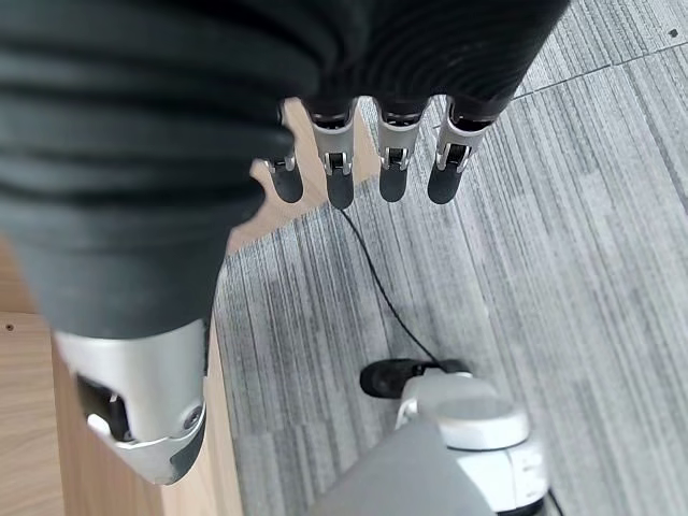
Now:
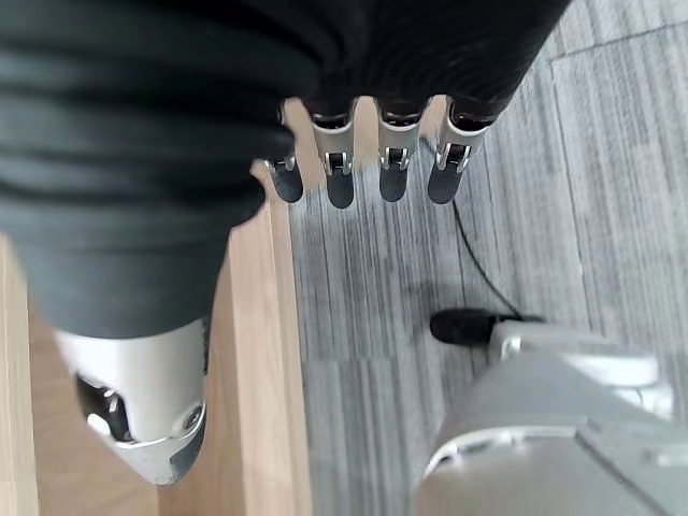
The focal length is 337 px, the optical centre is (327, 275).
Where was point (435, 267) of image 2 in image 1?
[359, 321]
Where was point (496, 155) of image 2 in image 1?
[399, 211]
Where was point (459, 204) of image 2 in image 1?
[373, 259]
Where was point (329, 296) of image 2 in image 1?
[257, 361]
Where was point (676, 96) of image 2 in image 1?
[541, 151]
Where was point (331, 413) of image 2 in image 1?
[269, 492]
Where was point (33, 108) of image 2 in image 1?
on the gripper
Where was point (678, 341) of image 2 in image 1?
[580, 369]
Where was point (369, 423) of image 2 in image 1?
[310, 496]
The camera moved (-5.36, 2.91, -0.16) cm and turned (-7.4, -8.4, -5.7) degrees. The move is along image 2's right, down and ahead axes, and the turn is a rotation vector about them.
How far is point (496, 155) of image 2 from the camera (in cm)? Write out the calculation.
Same point in image 1: (399, 211)
Lens distortion: small
With the camera's turn undone = (399, 211) rotated by (7.4, 8.4, 5.7) degrees = (465, 171)
Parallax in x = 465 − 496 = -31 px
Pixels from centre = 465 − 327 = 138 px
Depth = (focal length × move right − pixels from centre × move ahead) / parallax = (337 × (-5.36) − 138 × (-0.16)) / (-31) = (-1806.32 − (-22.08)) / (-31) = -1784.24 / (-31) = 57.6 cm
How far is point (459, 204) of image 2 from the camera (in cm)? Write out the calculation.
Same point in image 1: (373, 259)
Lens distortion: small
With the camera's turn undone = (373, 259) rotated by (7.4, 8.4, 5.7) degrees = (429, 221)
Parallax in x = 429 − 459 = -30 px
Pixels from centre = 429 − 327 = 102 px
Depth = (focal length × move right − pixels from centre × move ahead) / parallax = (337 × (-5.36) − 102 × (-0.16)) / (-30) = (-1806.32 − (-16.32)) / (-30) = -1790 / (-30) = 59.7 cm
